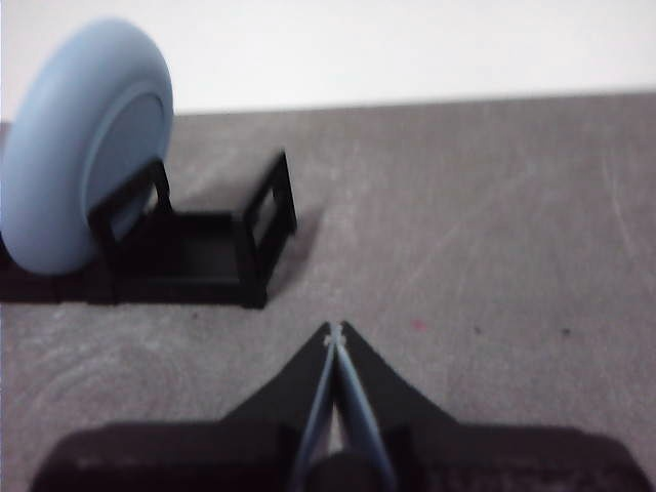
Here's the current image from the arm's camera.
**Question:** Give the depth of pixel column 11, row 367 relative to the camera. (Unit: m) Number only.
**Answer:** 0.308

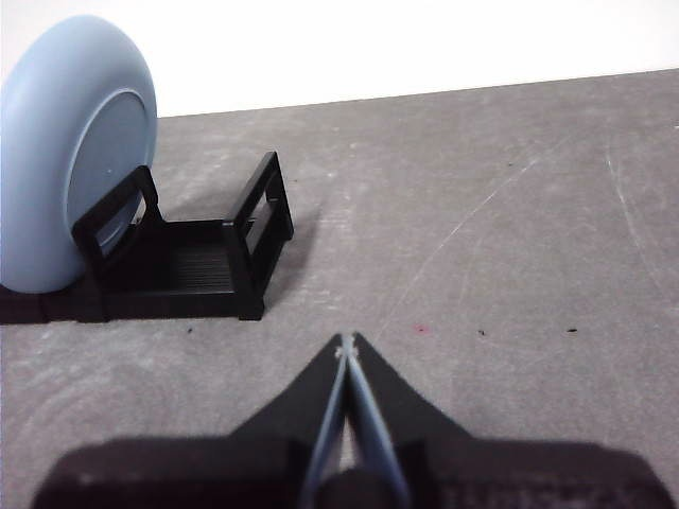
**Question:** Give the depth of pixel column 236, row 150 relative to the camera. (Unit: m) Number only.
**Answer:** 0.629

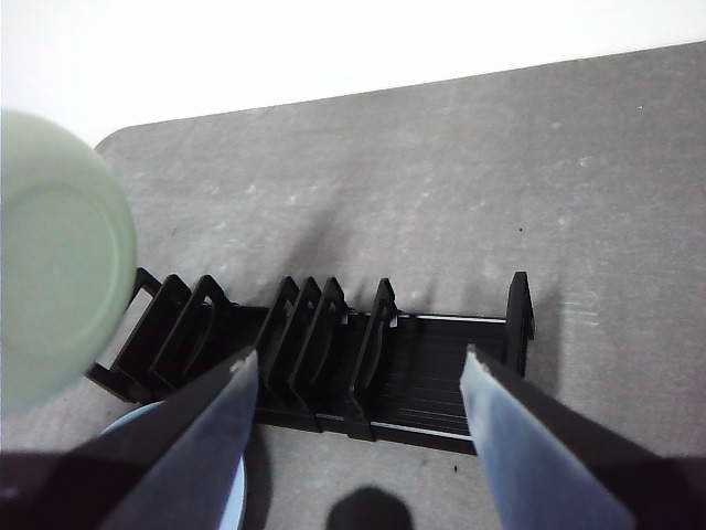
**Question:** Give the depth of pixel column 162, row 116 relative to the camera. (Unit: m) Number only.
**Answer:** 0.925

